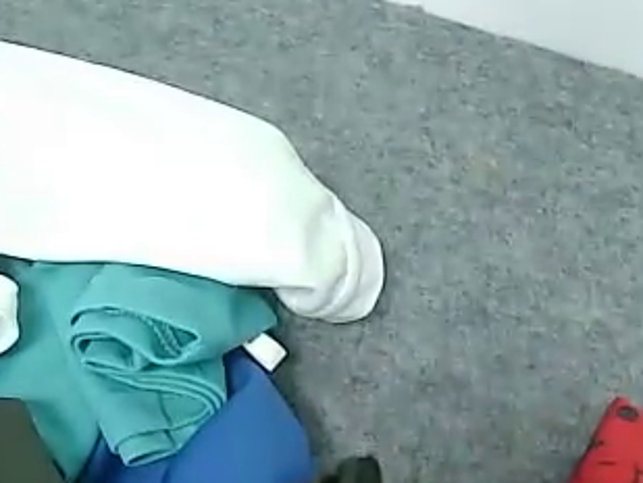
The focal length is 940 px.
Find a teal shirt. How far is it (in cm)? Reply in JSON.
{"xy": [119, 352], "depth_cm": 30.4}
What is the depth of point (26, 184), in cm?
31.3
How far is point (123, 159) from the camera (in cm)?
32.6
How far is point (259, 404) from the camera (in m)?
0.321
